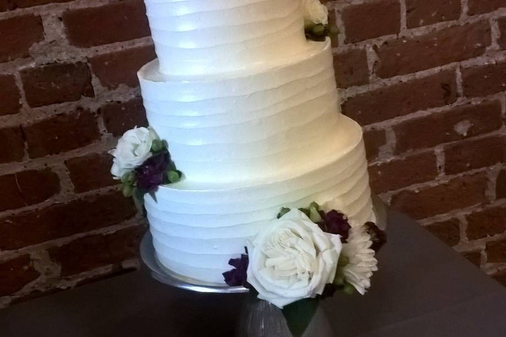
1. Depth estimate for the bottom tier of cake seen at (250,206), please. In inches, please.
37.4 inches
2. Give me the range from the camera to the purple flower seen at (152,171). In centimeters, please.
99.1 centimeters
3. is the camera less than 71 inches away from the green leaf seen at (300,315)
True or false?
true
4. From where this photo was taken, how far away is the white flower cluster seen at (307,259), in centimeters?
88.1 centimeters
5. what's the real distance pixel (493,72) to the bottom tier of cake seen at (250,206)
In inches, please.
26.4 inches
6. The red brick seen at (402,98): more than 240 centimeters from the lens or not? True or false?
false
